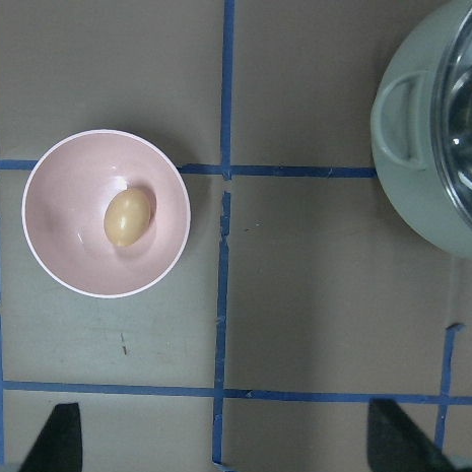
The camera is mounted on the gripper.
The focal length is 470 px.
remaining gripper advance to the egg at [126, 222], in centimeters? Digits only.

29.0

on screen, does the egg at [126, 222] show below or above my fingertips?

above

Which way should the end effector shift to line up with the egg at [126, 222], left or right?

left

